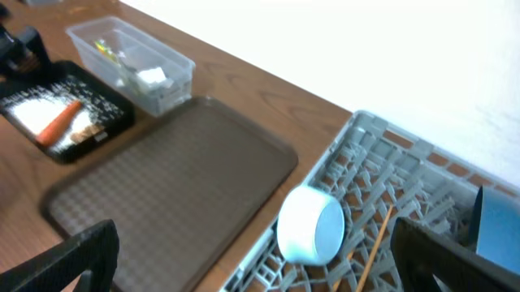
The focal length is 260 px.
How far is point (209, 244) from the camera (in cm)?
42.8
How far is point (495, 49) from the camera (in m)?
0.479
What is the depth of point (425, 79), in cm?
56.9
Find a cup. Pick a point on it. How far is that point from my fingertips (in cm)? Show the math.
Where the fingertips would meet: pixel (256, 241), depth ≈ 9.5 cm
Cup: pixel (311, 217), depth ≈ 34.8 cm
Ahead = object depth - fingertip depth = 34.8 - 9.5 = 25.3 cm
Right of the fingertips ≈ 7.2 cm
Down from the fingertips ≈ 6.2 cm
Total distance = sqrt(ahead^2 + right^2 + down^2) = sqrt(25.3^2 + 7.2^2 + 6.2^2) = 27.0 cm
